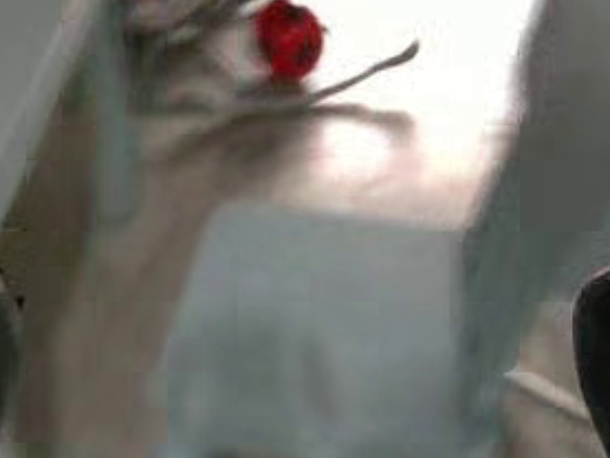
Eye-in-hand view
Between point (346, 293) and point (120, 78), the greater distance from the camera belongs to point (120, 78).
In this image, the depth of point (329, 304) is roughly 80.4 centimetres.
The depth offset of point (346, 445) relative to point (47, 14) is -17.0 centimetres.
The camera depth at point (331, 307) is 80.1 centimetres.
